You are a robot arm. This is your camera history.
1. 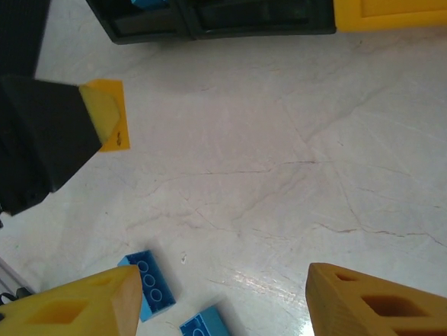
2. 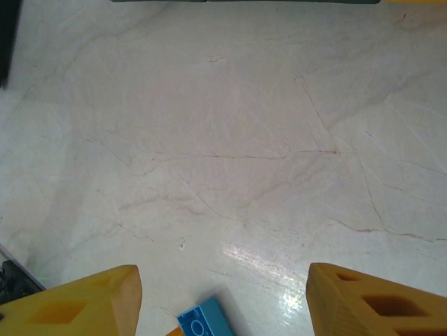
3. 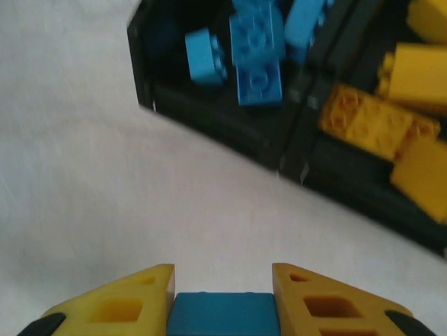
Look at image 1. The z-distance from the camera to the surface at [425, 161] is 18 centimetres.
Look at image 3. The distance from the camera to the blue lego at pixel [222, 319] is 7 centimetres.
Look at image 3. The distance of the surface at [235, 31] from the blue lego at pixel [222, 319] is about 19 centimetres.
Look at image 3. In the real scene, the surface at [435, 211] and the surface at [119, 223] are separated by 23 centimetres, point to point.
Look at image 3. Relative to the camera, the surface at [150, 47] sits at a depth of 20 centimetres.
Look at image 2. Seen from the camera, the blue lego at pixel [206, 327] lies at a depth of 24 centimetres.
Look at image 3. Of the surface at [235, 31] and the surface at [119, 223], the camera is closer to the surface at [235, 31].
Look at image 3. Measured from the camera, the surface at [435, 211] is 15 centimetres away.
